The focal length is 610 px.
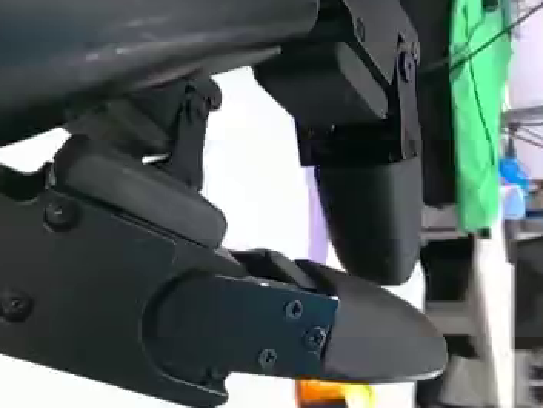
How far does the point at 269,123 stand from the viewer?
451 mm

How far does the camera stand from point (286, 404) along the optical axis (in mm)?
460

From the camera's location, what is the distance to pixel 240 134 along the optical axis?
16.17 inches

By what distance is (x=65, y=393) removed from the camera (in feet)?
0.857

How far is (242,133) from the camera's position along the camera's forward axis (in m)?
0.413

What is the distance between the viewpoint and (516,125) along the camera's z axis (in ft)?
5.210

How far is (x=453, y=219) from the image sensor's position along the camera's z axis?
3.689 ft

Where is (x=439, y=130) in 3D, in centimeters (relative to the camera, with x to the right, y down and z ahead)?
(28.5, -12.6, 100.9)

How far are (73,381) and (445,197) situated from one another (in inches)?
36.75

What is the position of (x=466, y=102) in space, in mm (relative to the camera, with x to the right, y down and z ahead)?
(320, -167, 966)

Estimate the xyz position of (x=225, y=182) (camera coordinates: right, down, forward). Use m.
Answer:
(-0.029, -0.014, 0.395)

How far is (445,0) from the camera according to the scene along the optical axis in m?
0.860

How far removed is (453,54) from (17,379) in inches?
32.45

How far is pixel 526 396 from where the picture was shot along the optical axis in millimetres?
5042
